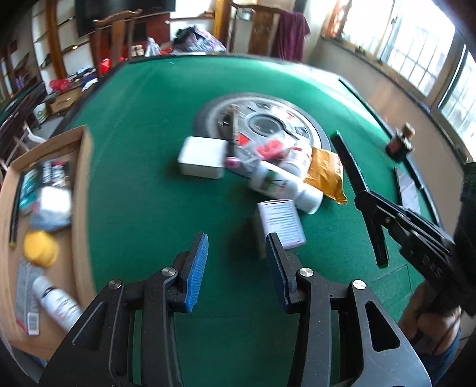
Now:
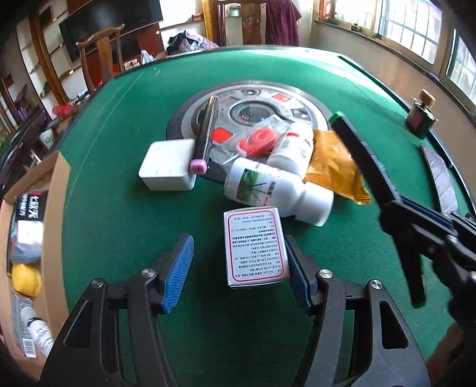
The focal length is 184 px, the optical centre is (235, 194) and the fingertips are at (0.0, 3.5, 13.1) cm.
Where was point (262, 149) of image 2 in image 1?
[274, 155]
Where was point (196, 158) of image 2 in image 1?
[230, 155]
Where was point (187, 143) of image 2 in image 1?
[223, 143]
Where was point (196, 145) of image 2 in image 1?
[230, 145]
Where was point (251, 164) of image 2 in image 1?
[272, 166]
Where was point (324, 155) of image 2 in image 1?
[318, 166]
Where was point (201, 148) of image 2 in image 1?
[233, 149]
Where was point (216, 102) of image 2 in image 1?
[237, 110]
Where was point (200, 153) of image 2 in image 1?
[233, 152]
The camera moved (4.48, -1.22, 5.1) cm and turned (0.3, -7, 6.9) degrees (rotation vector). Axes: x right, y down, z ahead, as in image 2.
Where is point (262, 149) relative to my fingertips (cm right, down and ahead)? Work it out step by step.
In image 1: (274, 155)
Lens distortion: small
With the camera's turn undone = (274, 155) rotated by (-0.3, 7, -6.9) degrees = (293, 149)
Shift in x = 293 − 262 = 31 px
Pixels from centre = 293 − 235 = 58 px
Depth = (focal length × move right − pixels from centre × move ahead) ÷ shift = (184 × 4.48 − 58 × 5.1) ÷ 31 = (824.32 − 295.8) ÷ 31 = 528.52 ÷ 31 = 17.0 cm
Right of the camera ≈ 2.6 cm
Down from the camera ≈ -4.3 cm
From the fingertips = (right, down, depth) − fingertips = (2.6, -4.3, 17.0) − (0.0, 3.5, 13.1) = (2.6, -7.8, 3.9) cm
If I closed now, would that point be between the fingertips? no
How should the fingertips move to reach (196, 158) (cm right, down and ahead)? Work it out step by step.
In image 1: (230, 155)
Lens distortion: small
With the camera's turn undone = (230, 155) rotated by (-0.3, 7, -6.9) degrees = (248, 155)
Shift in x = 248 − 196 = 52 px
Pixels from centre = 248 − 235 = 13 px
Depth = (focal length × move right − pixels from centre × move ahead) ÷ shift = (184 × 4.48 − 13 × 5.1) ÷ 52 = (824.32 − 66.3) ÷ 52 = 758.02 ÷ 52 = 14.6 cm
Right of the camera = (x − centre x) × depth ÷ focal length = (196 − 235) × 14.6 ÷ 184 = -3.1 cm
Down from the camera = (y − centre y) × depth ÷ focal length = (158 − 194) × 14.6 ÷ 184 = -2.9 cm
From the fingertips = (right, down, depth) − fingertips = (-3.1, -2.9, 14.6) − (0.0, 3.5, 13.1) = (-3.1, -6.4, 1.5) cm
If I closed now, would that point be between the fingertips? no
